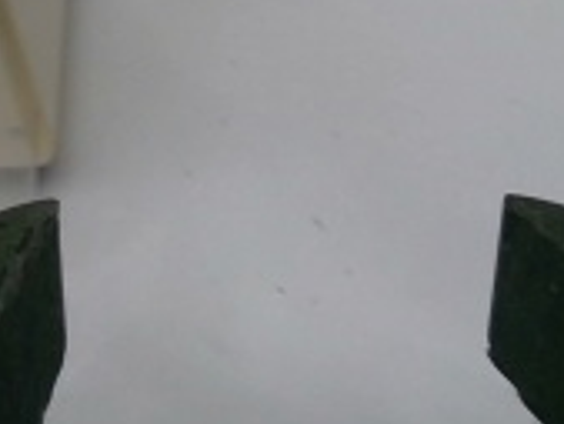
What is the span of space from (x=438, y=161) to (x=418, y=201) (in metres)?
0.018

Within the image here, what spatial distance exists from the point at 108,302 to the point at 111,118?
7.3 cm

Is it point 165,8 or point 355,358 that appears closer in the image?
point 355,358

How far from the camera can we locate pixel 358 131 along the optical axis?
0.242 m

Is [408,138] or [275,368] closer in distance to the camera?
[275,368]

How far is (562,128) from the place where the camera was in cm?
24.4

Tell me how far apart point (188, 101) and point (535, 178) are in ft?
0.379

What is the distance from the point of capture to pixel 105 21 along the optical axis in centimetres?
27.7

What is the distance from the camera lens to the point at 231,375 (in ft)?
0.621

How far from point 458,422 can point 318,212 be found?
0.236 feet

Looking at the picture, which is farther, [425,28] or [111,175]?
[425,28]

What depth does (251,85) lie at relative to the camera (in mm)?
256

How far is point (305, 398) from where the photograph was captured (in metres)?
0.186

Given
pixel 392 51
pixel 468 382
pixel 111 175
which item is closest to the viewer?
pixel 468 382

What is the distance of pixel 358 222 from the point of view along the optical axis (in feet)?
0.721

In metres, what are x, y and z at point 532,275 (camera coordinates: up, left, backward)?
(-0.008, -0.031, -0.095)

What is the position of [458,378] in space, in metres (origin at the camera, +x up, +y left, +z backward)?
(-0.042, -0.045, -0.190)

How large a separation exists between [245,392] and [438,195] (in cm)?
8.6

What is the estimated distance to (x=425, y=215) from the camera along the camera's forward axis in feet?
0.728

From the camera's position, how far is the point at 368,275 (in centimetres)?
20.8

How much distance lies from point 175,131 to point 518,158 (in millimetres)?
111

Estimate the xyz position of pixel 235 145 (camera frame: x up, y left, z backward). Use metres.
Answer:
(0.022, 0.016, -0.238)

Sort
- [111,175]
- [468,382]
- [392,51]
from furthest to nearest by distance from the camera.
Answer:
1. [392,51]
2. [111,175]
3. [468,382]
